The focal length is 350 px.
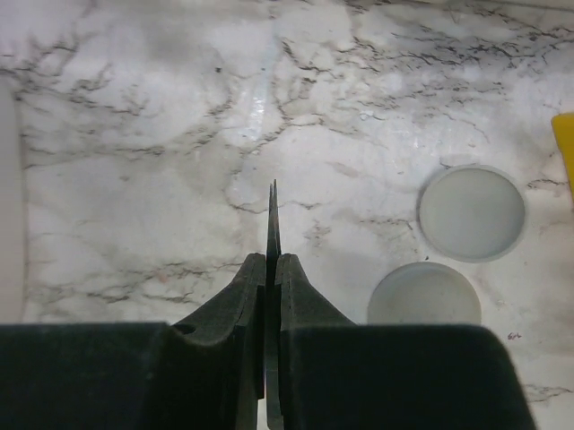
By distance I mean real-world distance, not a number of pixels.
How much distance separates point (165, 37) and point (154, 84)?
2.8cm

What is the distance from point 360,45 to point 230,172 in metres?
0.10

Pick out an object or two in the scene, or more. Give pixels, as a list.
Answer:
- thin dark stick (273, 202)

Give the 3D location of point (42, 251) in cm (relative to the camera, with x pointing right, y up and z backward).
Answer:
(-16.7, -2.3, -23.6)

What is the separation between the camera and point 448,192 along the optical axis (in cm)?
19.8

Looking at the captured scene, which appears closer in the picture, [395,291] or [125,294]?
[395,291]

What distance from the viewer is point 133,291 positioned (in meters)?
0.23

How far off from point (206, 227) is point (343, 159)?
9.3cm

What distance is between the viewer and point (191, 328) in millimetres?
72

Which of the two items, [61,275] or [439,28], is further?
[61,275]

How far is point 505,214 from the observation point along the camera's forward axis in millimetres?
196

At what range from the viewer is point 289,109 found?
0.20m

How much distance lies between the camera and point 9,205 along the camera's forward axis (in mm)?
222

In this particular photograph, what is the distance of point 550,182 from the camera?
0.628 feet

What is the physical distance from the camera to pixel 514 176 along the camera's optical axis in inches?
7.61

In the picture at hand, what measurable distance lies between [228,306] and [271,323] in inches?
0.62

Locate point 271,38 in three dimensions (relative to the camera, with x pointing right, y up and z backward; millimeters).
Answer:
(-10, 102, -199)

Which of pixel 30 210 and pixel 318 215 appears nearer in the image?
pixel 318 215
